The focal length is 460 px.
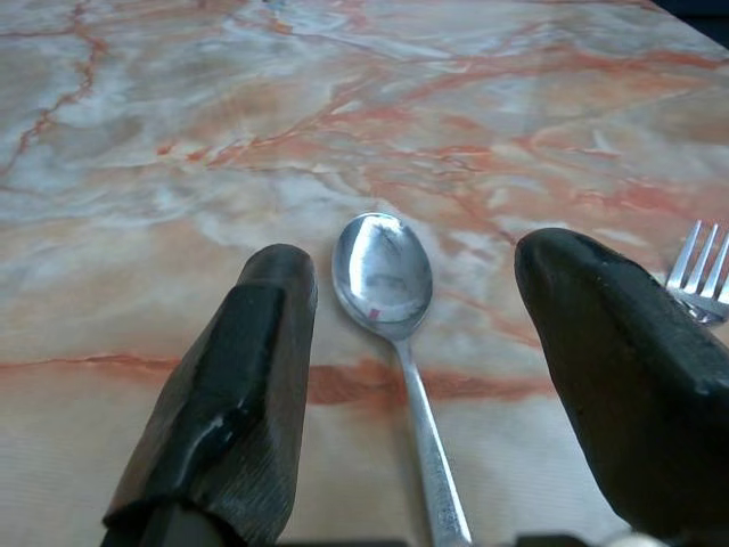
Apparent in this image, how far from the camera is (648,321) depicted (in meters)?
0.062

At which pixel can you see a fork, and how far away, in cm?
[707, 304], 18.5 cm

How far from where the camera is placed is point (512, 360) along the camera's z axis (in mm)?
167

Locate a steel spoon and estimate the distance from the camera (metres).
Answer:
[385, 277], 0.181 metres

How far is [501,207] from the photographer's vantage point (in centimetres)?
24.0

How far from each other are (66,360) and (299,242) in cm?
10.6

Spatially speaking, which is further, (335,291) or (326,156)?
(326,156)

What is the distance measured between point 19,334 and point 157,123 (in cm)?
19.0

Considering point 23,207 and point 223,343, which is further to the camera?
point 23,207

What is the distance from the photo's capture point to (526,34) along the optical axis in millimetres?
479

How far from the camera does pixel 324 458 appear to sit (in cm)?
14.0

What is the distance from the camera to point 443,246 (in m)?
0.216

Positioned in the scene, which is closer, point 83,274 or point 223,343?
point 223,343

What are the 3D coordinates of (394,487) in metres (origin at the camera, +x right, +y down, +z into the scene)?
(0.010, 0.065, 0.133)

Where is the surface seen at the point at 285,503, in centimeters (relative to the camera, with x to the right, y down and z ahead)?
(-1.2, 3.6, 6.9)

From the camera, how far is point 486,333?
0.579 ft

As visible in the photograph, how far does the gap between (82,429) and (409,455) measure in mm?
107

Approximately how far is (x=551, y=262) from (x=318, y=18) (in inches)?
21.03

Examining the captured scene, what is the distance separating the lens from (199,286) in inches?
7.78
